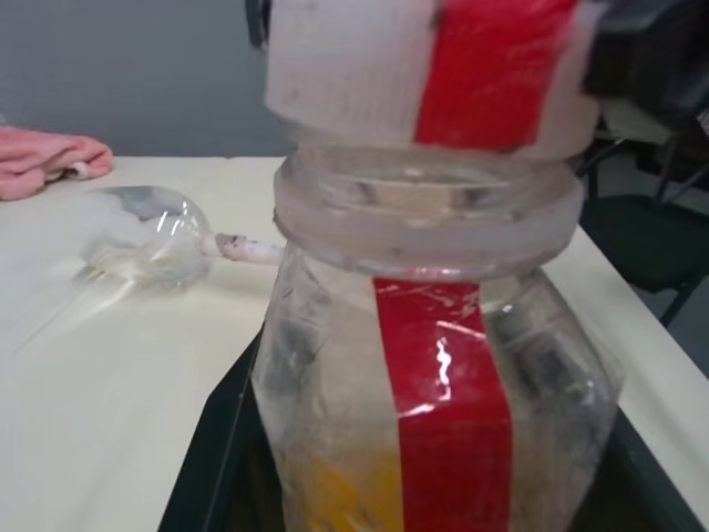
camera to the point at (x=643, y=326) distance pls
Use centimetres. Number only.
29.4
camera to the point at (x=675, y=279) distance pls
Use centimetres. Number only.
87.8
camera to the point at (x=400, y=87) distance pls
Use centimetres. Number only.
6.1
camera to the point at (x=100, y=471) distance pls
Use centimetres. Number only.
19.9
camera to the point at (x=447, y=30) distance pls
Use centimetres. Number only.
5.3
